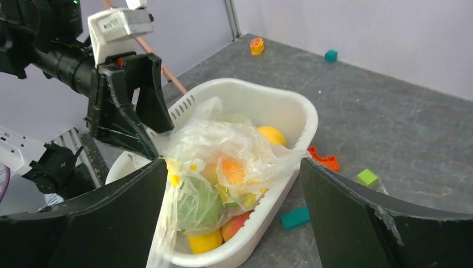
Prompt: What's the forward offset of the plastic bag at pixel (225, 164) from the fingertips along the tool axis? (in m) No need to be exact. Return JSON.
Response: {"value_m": 0.10}

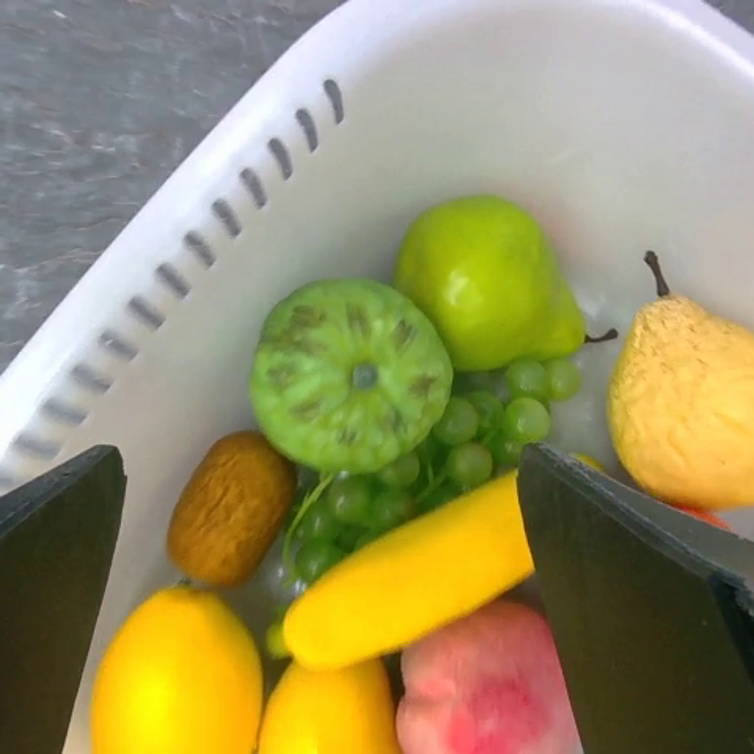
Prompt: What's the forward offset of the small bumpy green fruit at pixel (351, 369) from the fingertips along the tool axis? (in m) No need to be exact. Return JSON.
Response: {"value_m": 0.07}

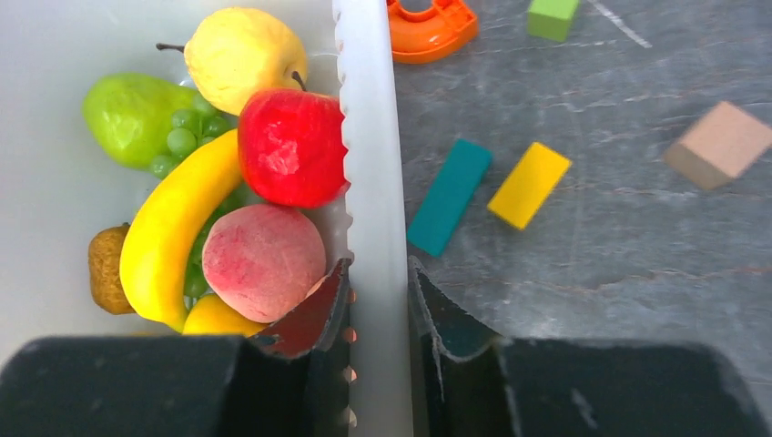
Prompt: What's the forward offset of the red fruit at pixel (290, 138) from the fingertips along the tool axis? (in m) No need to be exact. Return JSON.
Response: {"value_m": 0.06}

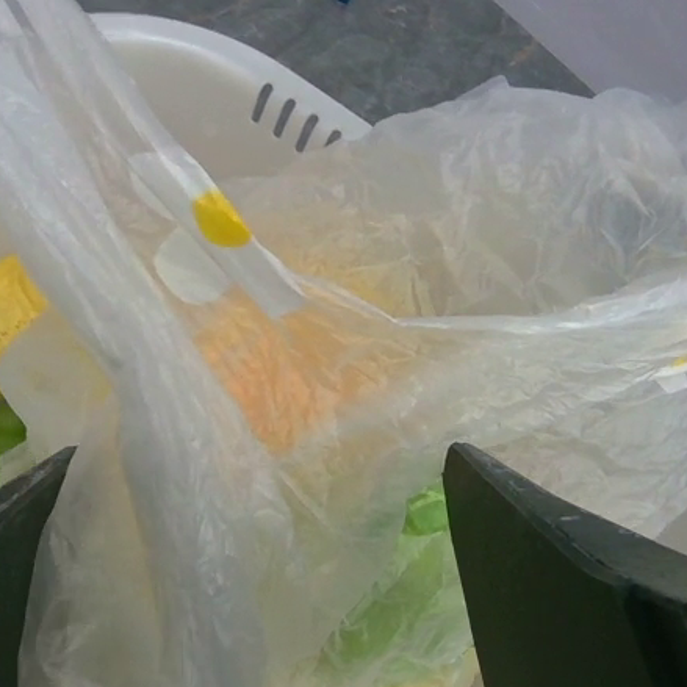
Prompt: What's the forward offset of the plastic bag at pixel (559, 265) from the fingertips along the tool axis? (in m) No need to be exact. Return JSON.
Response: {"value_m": 0.06}

